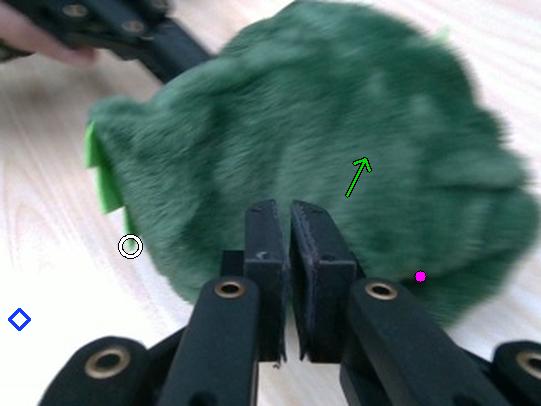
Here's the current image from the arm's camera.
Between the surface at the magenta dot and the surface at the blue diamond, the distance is 163 millimetres.
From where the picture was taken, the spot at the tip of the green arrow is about 135 millimetres away.
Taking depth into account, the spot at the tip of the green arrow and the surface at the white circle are 100 millimetres apart.
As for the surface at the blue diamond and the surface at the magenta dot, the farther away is the surface at the blue diamond.
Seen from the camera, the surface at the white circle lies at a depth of 151 millimetres.
